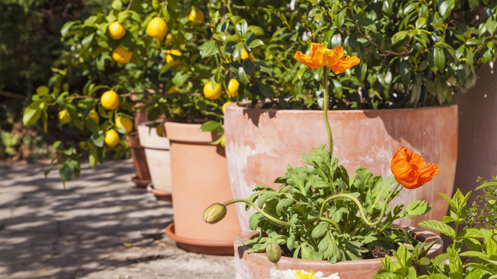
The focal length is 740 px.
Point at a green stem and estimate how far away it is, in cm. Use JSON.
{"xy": [284, 222], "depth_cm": 114.2}
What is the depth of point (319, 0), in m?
1.356
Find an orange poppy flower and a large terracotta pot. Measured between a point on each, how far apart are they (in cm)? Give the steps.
Orange poppy flower: at (327, 58), depth ≈ 109.1 cm
Large terracotta pot: at (351, 147), depth ≈ 135.6 cm
Offset across the image ≈ 15.3 cm
Depth offset = 135.6 − 109.1 = 26.5 cm
Distance = √(offset across the image² + depth offset²) = √(15.3² + 26.5²) = 30.6 cm
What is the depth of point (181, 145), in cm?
182.8
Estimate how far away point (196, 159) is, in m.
1.816
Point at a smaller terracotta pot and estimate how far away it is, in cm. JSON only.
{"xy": [199, 190], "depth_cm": 182.8}
